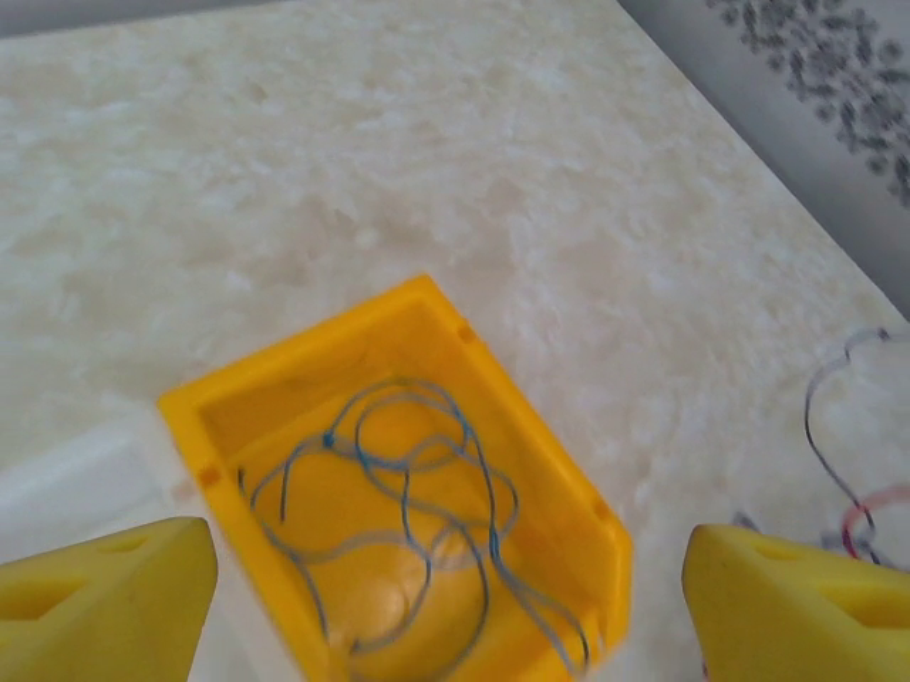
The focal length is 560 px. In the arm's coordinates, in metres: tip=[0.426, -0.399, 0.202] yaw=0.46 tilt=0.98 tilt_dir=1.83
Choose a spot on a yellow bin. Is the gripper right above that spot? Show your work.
Yellow bin: pixel (313, 354)
Where the gripper would land: (334, 611)
Offset right in the picture ~ -0.024 m
Offset up in the picture ~ 0.088 m
Picture right, in the arm's axes = (cos(yaw), sin(yaw)) = (cos(0.46), sin(0.46)) = (0.896, 0.444)
Picture up, in the arm's axes = (-sin(yaw), cos(yaw)) = (-0.444, 0.896)
Move = offset right * picture right + offset up * picture up = -0.024 * (0.896, 0.444) + 0.088 * (-0.444, 0.896) = (-0.061, 0.068) m
Target = tip + move = (0.426, -0.399) + (-0.061, 0.068) = (0.365, -0.331) m
Distance to move = sqrt((-0.061)**2 + 0.068**2) = 0.091 m
Lined up (within 0.02 m)? 0.091 >= 0.02, so no
